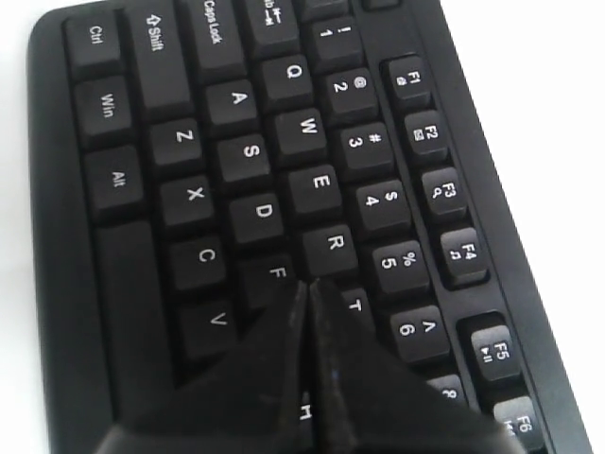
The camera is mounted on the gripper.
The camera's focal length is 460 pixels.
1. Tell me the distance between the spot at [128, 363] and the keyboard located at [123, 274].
0.024 m.
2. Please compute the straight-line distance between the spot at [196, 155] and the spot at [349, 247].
0.053 m.
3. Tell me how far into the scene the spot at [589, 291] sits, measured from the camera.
0.157 m.
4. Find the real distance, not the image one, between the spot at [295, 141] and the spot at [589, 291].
0.110 m.
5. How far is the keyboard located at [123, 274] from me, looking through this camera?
0.133 m.
